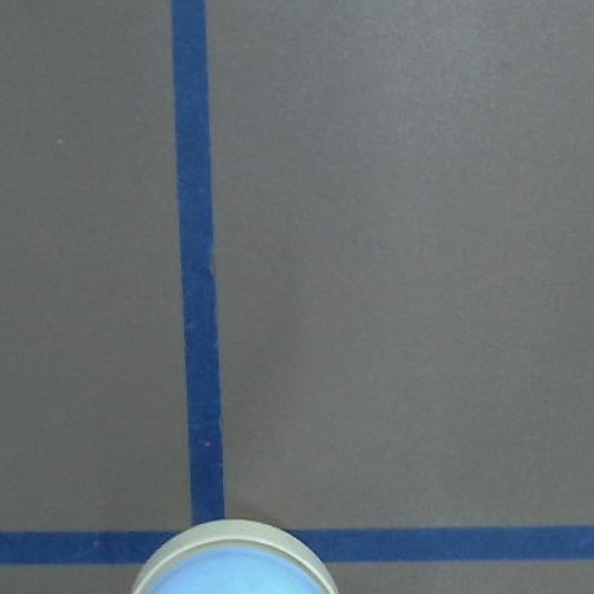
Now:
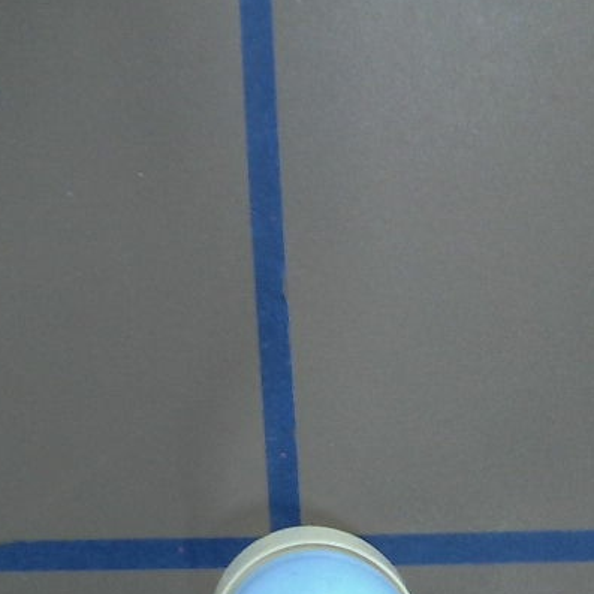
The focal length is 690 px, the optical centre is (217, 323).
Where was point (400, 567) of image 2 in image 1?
[329, 565]
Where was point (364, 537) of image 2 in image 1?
[292, 532]
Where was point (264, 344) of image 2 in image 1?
[190, 326]
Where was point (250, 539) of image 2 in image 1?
[170, 533]
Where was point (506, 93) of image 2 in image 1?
[452, 62]
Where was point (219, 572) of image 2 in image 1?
[136, 568]
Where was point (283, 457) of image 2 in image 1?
[208, 446]
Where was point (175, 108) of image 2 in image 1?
[99, 69]
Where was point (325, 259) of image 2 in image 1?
[257, 236]
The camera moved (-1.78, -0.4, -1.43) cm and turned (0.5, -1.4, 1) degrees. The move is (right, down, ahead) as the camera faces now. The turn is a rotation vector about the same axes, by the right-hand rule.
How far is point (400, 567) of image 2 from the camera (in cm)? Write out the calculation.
Same point in image 1: (329, 565)
Lens distortion: small
With the camera's turn undone = (329, 565) rotated by (-0.5, 1.4, -1) degrees = (351, 571)
Shift in x = 351 - 400 = -49 px
Pixels from centre = 351 - 217 = 134 px
Depth = (focal length * move right - pixels from centre * move ahead) / shift = (690 * (-1.78) - 134 * (-1.43)) / (-49) = (-1228.2 - (-191.62)) / (-49) = -1036.58 / (-49) = 21.2 cm
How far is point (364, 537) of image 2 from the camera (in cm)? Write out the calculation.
Same point in image 1: (292, 532)
Lens distortion: small
With the camera's turn undone = (292, 532) rotated by (-0.5, 1.4, -1) degrees = (313, 538)
Shift in x = 313 - 364 = -51 px
Pixels from centre = 313 - 217 = 96 px
Depth = (focal length * move right - pixels from centre * move ahead) / shift = (690 * (-1.78) - 96 * (-1.43)) / (-51) = (-1228.2 - (-137.28)) / (-51) = -1090.92 / (-51) = 21.4 cm
